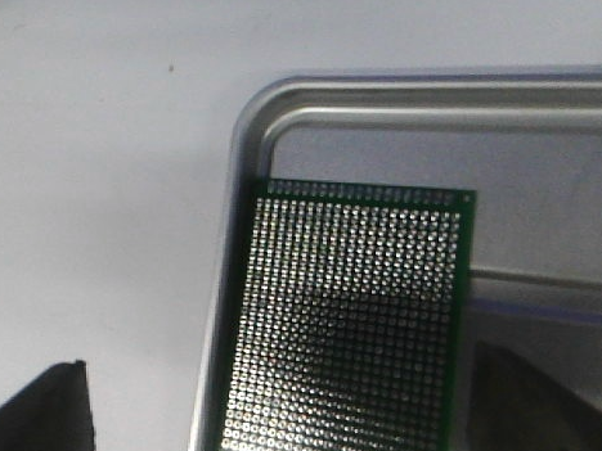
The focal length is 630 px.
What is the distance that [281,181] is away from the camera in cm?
17.9

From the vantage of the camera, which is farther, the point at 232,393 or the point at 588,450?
the point at 232,393

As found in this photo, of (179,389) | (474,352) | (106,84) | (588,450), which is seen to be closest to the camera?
(588,450)

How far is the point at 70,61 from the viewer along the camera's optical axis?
0.21 meters

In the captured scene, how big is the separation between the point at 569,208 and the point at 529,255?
14 mm

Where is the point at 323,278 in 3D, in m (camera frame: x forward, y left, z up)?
(0.170, -0.006, -0.014)

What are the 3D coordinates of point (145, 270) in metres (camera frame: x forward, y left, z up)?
(0.193, 0.048, -0.014)

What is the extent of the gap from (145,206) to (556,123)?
0.388 feet

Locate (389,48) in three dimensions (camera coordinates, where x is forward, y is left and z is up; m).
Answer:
(0.179, -0.024, 0.049)

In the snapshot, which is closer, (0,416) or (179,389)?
(0,416)

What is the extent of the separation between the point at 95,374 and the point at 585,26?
6.60 inches

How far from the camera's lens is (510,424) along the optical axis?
0.10 m

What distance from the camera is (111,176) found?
0.20 metres

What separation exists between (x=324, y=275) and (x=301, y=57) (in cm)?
6.6

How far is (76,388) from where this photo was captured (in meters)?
0.10

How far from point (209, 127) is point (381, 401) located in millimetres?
95

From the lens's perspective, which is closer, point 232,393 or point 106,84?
point 232,393

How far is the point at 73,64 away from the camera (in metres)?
0.21

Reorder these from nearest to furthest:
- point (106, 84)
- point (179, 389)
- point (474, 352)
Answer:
1. point (474, 352)
2. point (179, 389)
3. point (106, 84)

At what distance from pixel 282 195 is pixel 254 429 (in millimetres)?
65

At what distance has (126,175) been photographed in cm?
20.0

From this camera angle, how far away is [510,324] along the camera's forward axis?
157 millimetres

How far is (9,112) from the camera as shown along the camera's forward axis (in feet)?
0.72
